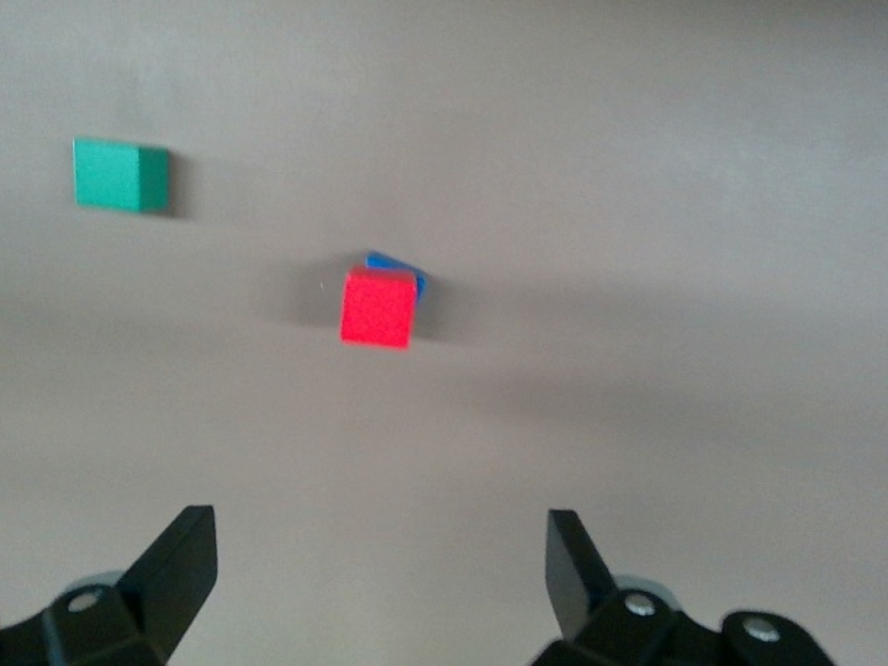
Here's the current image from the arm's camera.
How far apart sideways are the gripper tips and the cube seen at (118, 177), and in what direction? Tell me briefly.
Probably 21.4 cm left.
what sideways move puts the gripper in line with the red block? Tell me briefly.
I'd say 2.1 cm left.
How far does the arm still need to advance before the fingertips are even with the red block? Tell me briefly.
It's 25.4 cm.
wrist cam: the cube seen at (118, 177) above or below the jaws' center line, how far
Tell me briefly.
Jog 13.4 cm up.
how far do the fingers have to go forward to get to the cube seen at (118, 177)
Tell me briefly.
27.1 cm along the approach axis.
